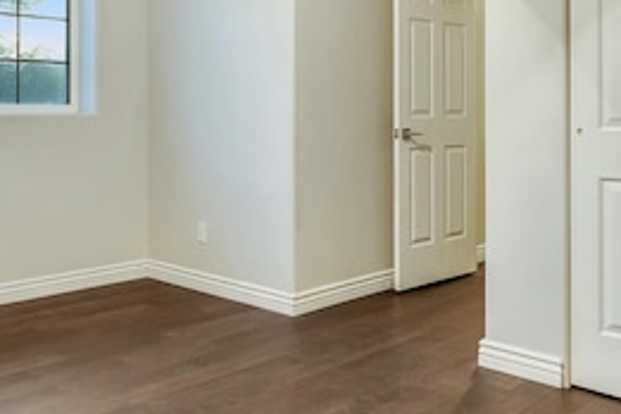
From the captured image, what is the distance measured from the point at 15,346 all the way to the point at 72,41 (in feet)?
6.21

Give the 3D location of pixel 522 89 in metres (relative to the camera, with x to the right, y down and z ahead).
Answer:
(0.84, -0.48, 3.09)

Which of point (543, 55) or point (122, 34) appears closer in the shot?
point (543, 55)

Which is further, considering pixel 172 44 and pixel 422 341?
pixel 172 44

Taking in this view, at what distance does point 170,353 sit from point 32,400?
0.71m

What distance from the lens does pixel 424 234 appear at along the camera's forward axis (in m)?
4.75

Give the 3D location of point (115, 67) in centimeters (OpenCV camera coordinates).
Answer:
(-120, -85, 456)

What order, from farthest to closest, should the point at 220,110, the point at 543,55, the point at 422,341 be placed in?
the point at 220,110 > the point at 422,341 > the point at 543,55

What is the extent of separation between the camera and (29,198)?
4224mm

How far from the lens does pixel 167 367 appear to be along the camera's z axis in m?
3.23

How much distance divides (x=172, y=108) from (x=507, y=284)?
93.2 inches

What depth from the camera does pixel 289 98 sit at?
4.03m

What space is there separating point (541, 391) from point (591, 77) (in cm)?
121

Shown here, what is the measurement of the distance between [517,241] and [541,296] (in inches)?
9.1

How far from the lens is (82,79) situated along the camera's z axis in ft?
14.8

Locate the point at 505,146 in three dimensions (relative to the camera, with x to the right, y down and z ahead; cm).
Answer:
(79, -25, 317)

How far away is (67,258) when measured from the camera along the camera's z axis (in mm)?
4448

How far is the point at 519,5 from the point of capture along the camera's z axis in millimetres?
3050

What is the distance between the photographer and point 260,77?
13.6 feet

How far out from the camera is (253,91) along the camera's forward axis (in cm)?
419

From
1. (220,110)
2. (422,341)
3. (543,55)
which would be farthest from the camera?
(220,110)

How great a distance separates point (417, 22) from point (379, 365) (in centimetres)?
218

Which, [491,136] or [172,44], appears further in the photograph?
[172,44]
